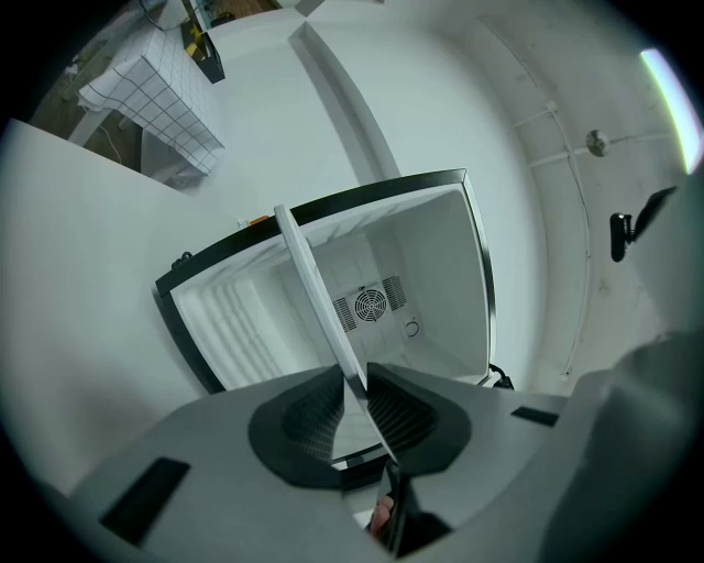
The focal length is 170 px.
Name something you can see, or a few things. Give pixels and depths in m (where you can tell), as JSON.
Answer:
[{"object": "round fan grille", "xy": [371, 305], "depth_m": 0.420}, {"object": "shelf", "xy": [319, 297]}]

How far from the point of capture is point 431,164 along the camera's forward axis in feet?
2.368

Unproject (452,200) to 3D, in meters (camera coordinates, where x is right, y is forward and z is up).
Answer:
(0.155, 0.220, 0.127)

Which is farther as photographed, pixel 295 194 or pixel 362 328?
pixel 295 194

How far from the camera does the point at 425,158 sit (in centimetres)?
71.1

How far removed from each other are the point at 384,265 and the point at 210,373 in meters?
0.399

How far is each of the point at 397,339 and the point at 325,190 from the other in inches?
26.81

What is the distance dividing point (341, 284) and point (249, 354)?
24.5 centimetres

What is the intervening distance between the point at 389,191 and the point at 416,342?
423 millimetres

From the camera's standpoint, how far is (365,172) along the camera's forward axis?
2.377 ft

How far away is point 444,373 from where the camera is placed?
1.061 feet

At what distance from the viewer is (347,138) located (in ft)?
2.236

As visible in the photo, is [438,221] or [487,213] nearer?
[438,221]

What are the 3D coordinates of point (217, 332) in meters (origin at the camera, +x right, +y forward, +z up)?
(-0.194, 0.195, -0.072)

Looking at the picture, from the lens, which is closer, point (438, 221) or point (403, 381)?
point (403, 381)

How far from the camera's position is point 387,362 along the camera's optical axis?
431mm

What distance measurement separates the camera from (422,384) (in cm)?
7.3

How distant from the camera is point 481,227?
0.214 m
